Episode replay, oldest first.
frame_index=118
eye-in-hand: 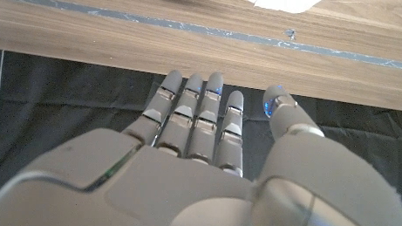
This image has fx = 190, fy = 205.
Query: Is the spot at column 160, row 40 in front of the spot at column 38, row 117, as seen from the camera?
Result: Yes.
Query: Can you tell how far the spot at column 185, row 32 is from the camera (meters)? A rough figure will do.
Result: 0.29 m.
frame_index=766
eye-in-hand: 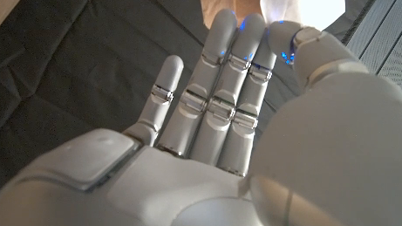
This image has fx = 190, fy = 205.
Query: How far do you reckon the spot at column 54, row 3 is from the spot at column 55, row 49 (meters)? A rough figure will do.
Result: 0.10 m.
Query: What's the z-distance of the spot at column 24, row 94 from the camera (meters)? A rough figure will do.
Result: 0.53 m.
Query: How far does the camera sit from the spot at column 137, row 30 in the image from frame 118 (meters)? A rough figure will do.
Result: 0.30 m.
